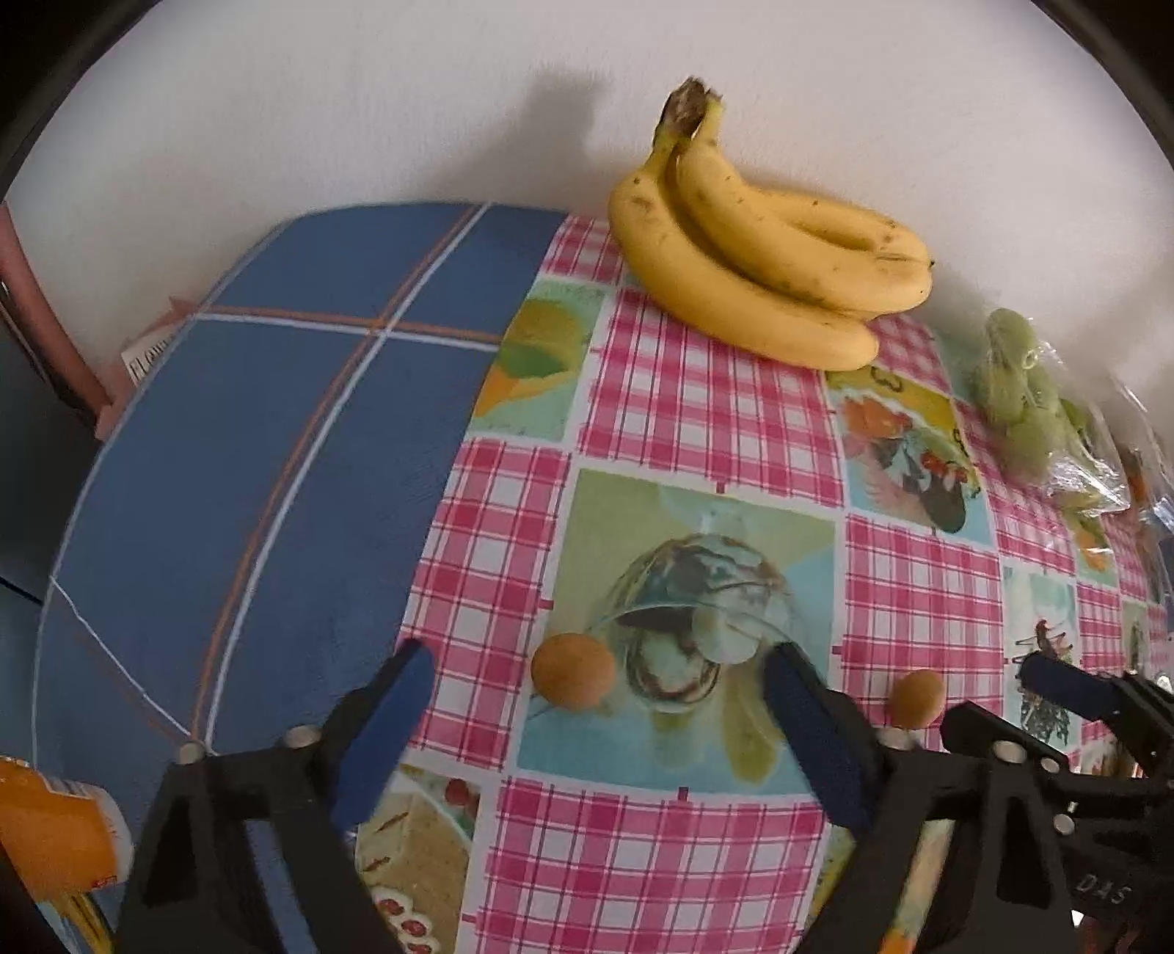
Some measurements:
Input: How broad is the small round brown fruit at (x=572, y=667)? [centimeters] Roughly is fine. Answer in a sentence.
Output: The real-world width of the small round brown fruit at (x=572, y=667) is close to 3 centimeters.
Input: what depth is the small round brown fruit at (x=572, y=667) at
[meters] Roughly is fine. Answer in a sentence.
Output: The camera is separated from the small round brown fruit at (x=572, y=667) by 0.13 meters.
